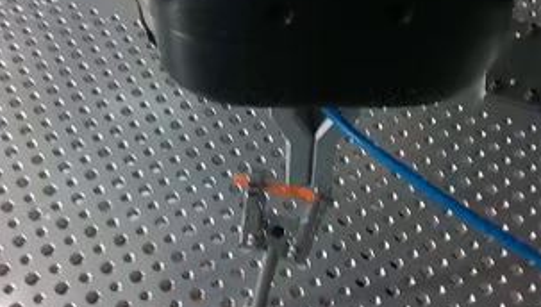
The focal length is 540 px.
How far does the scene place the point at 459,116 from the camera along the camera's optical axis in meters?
0.440

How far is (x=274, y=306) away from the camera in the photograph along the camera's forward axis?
0.345 meters

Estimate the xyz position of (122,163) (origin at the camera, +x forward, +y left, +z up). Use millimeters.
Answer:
(390, 107, -7)

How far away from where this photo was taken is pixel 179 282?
13.62 inches

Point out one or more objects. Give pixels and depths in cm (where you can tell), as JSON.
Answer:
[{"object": "fork clip", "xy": [277, 225], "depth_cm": 24.1}, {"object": "perforated counter", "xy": [18, 138], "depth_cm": 39.3}, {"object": "blue cable", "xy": [511, 236]}]

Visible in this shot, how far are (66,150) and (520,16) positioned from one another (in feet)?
1.380

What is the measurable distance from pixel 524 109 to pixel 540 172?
61 millimetres

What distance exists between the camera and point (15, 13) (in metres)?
0.460

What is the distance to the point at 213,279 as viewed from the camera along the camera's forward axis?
35.0cm

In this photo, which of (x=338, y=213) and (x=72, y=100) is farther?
(x=72, y=100)

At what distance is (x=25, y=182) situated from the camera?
38.0 centimetres

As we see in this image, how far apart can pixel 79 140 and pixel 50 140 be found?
0.022 metres

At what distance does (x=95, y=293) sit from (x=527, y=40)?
41.9 centimetres

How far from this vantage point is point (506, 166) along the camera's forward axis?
1.368 feet

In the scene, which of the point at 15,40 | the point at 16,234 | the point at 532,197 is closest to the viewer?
the point at 16,234

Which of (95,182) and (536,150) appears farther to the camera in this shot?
(536,150)

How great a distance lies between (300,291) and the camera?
35.2 cm

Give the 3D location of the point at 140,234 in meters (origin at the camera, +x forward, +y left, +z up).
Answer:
(0.367, 0.088, -0.055)
